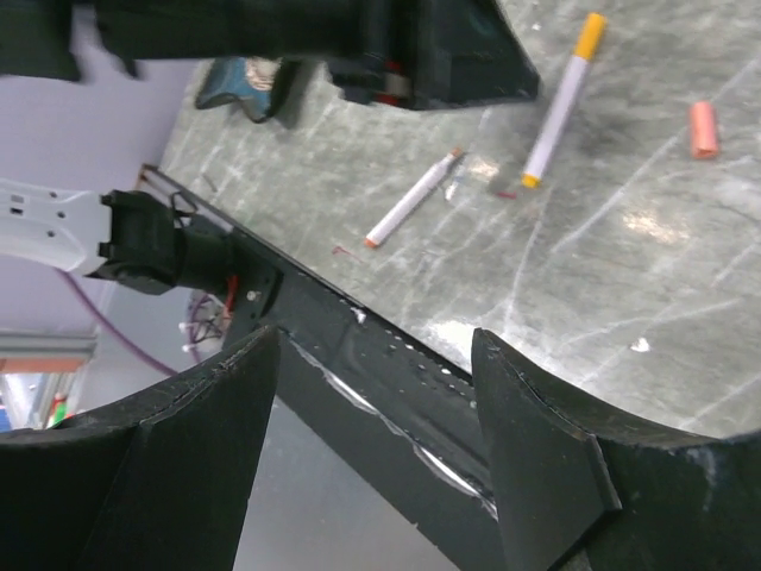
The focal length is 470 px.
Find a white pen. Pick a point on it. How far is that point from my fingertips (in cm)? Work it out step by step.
Where the fingertips would meet: at (372, 341), depth ≈ 14.9 cm
White pen: at (392, 220), depth ≈ 39.9 cm
Ahead = object depth - fingertip depth = 39.9 - 14.9 = 25.0 cm
Right of the fingertips ≈ 0.8 cm
Down from the fingertips ≈ -7.2 cm
Total distance = √(ahead² + right² + down²) = √(25.0² + 0.8² + (-7.2)²) = 26.0 cm
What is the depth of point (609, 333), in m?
0.290
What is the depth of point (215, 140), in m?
0.606
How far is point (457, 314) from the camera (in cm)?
35.6
